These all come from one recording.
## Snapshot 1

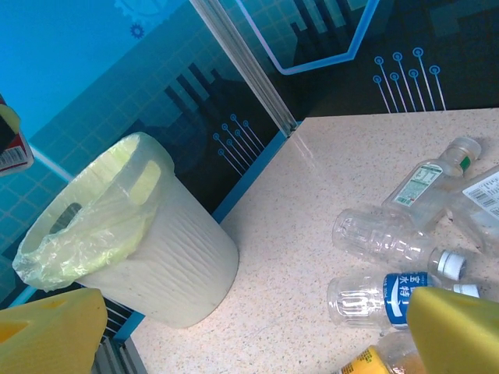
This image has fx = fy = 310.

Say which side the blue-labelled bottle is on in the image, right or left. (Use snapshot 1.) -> right
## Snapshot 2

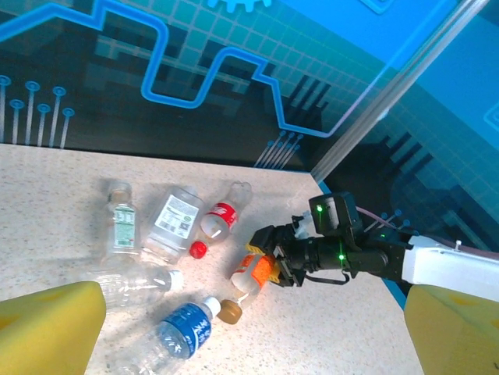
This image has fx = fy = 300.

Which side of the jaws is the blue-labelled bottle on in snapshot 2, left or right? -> left
